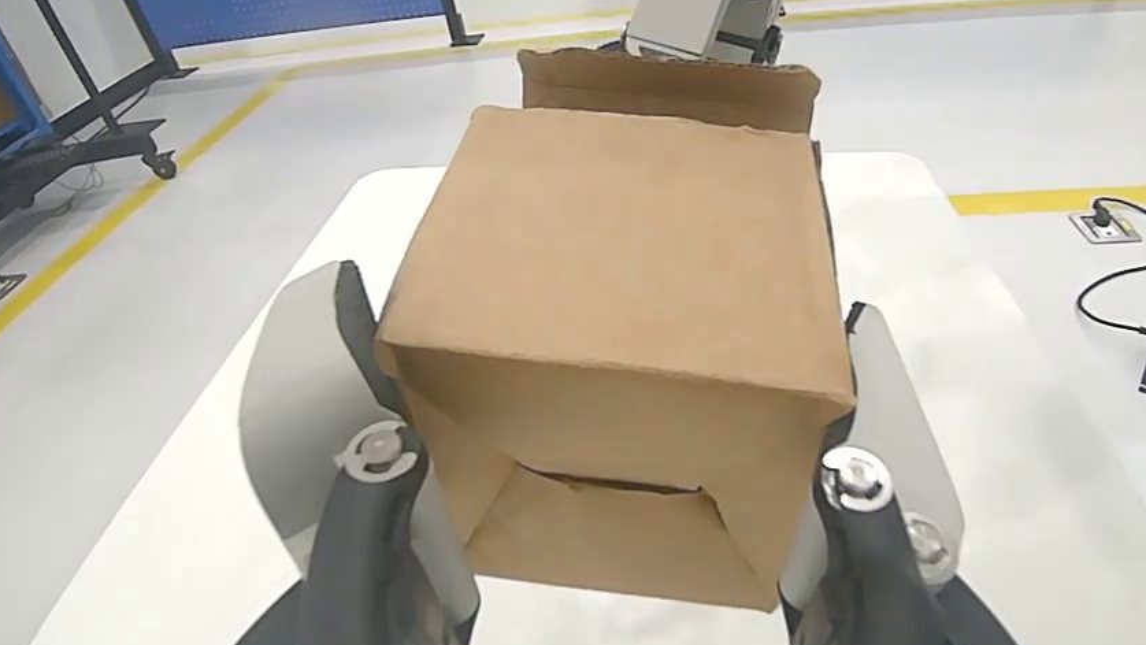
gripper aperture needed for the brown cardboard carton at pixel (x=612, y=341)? Maybe 7.5 centimeters.
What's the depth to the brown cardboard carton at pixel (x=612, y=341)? 10.3 centimeters.
